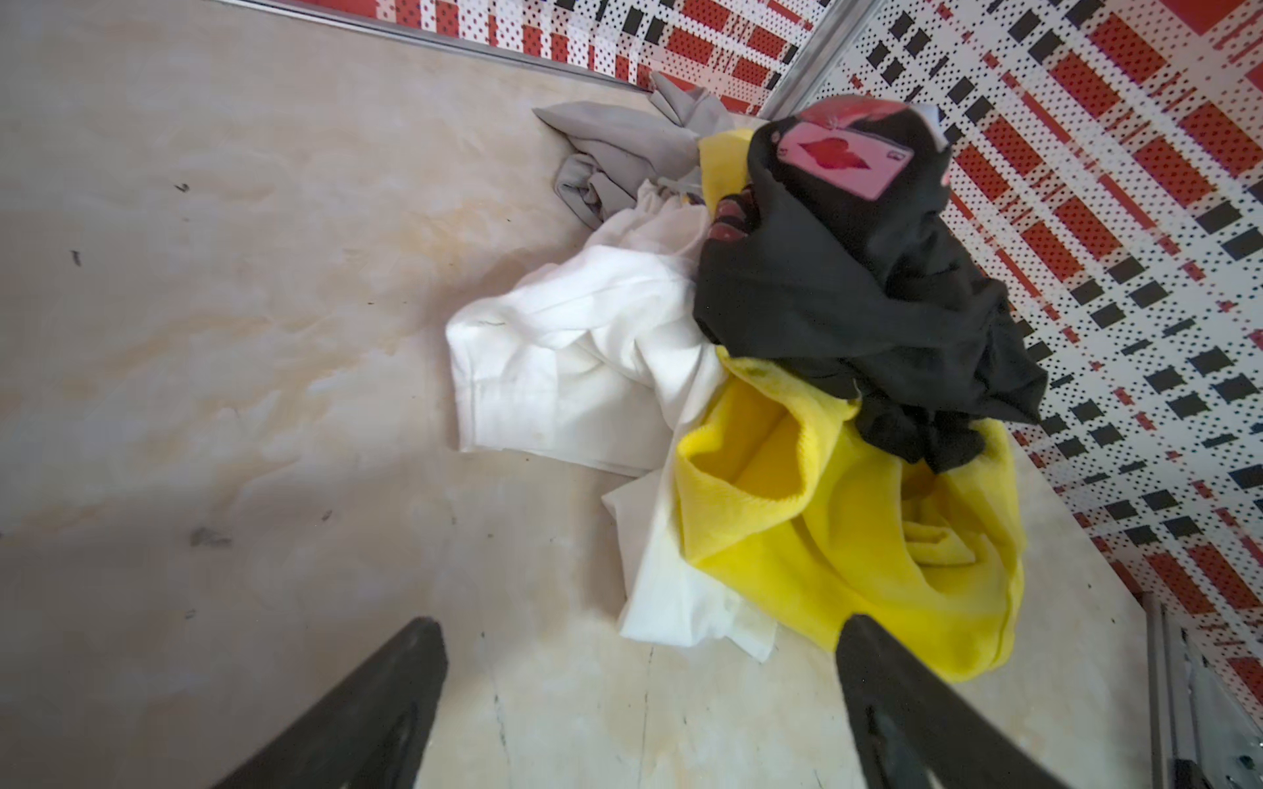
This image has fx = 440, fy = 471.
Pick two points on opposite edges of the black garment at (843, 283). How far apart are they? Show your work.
Real size ≈ 17.2 cm
Opposite edges: (774, 122), (919, 459)
Size in pixels = √((919 − 774)² + (459 − 122)²) = 367 px
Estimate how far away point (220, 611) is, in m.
0.138
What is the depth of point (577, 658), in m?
0.182
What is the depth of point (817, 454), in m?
0.162
